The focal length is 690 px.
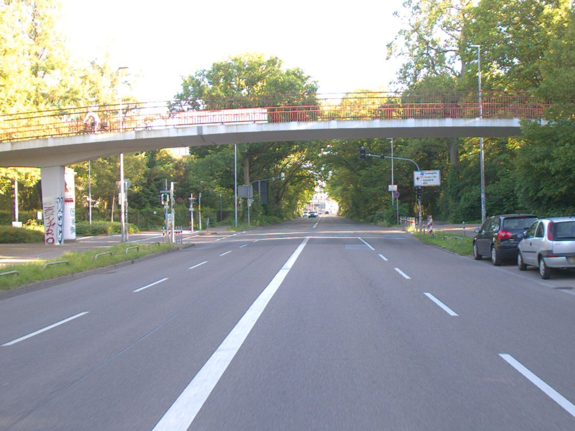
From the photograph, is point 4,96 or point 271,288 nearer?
point 271,288

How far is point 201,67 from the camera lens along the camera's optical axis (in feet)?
251

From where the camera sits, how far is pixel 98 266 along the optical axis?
890 inches

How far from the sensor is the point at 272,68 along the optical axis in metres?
76.8

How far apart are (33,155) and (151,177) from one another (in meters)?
41.1

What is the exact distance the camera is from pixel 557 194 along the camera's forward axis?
2647 centimetres

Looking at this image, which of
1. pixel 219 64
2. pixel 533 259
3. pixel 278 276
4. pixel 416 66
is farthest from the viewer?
pixel 219 64

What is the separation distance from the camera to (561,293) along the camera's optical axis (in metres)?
13.3

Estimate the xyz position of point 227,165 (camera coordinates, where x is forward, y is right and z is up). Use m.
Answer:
(75.73, -6.58, 5.20)

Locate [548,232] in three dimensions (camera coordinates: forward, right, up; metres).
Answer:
(16.38, 6.38, -0.39)

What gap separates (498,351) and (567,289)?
7445mm

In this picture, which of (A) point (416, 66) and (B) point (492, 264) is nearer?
(B) point (492, 264)

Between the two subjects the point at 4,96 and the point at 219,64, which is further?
the point at 219,64

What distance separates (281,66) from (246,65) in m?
4.04

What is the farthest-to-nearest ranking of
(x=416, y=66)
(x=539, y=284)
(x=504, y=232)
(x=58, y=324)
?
1. (x=416, y=66)
2. (x=504, y=232)
3. (x=539, y=284)
4. (x=58, y=324)

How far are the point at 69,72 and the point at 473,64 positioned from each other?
1869 inches

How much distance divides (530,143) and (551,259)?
1252 centimetres

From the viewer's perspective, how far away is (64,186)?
36724 millimetres

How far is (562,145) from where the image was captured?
1109 inches

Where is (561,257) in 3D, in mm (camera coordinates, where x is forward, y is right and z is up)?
(15997, 6554, -950)

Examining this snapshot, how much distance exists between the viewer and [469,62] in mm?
46204

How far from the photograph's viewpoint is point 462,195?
7071cm

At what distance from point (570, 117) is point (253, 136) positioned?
1517 centimetres
